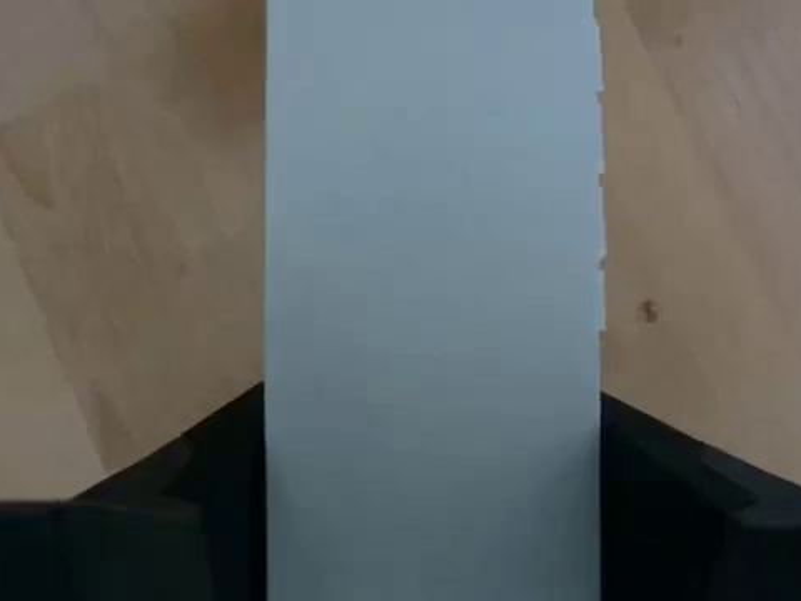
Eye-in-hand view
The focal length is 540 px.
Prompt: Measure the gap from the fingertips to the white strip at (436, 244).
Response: The white strip is 1.6 in away.

